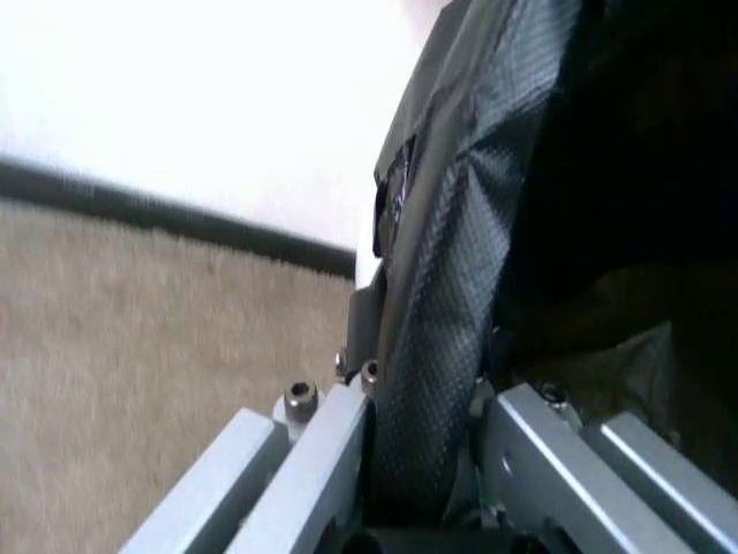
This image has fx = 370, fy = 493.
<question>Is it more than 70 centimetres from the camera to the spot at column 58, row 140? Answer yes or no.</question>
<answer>no</answer>
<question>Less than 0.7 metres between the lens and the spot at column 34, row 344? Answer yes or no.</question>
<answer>yes</answer>
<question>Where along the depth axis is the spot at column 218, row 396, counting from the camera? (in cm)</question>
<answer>47.6 centimetres</answer>
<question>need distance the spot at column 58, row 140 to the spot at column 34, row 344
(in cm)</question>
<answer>17.5 centimetres</answer>
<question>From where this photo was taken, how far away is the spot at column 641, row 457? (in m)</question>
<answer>0.071 metres</answer>
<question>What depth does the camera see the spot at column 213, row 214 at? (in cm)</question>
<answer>52.0 centimetres</answer>
